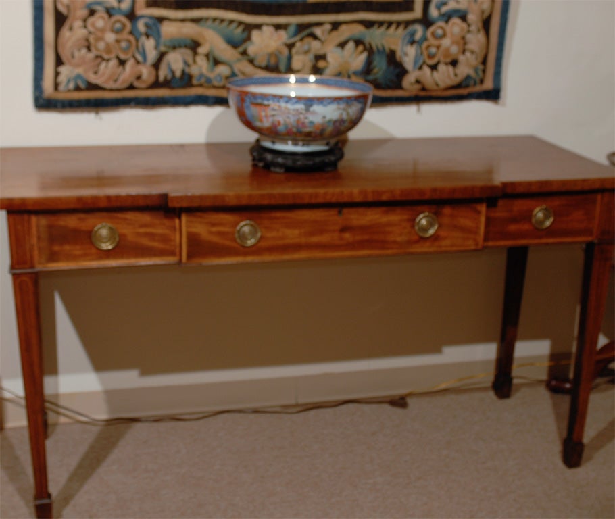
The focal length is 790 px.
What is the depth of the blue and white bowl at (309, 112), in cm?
160.9
